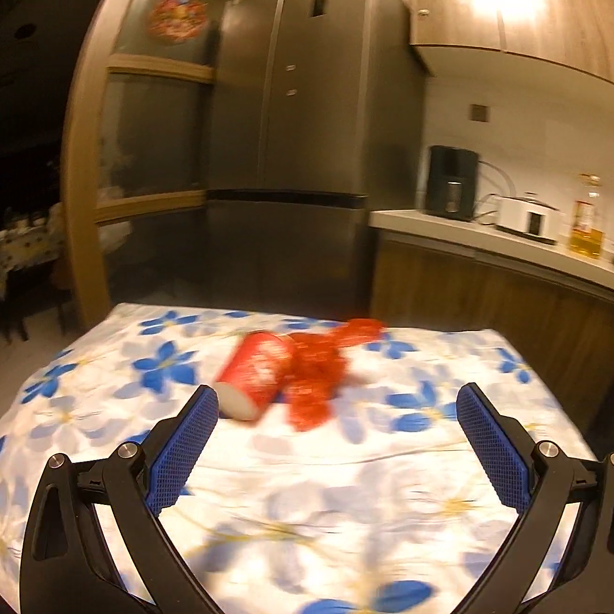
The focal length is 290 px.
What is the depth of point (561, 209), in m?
0.976
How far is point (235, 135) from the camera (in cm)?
90.0
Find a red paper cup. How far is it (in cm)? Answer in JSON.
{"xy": [248, 384], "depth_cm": 24.9}
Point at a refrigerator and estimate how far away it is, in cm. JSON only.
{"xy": [316, 131], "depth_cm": 75.2}
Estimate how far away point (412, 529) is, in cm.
16.9
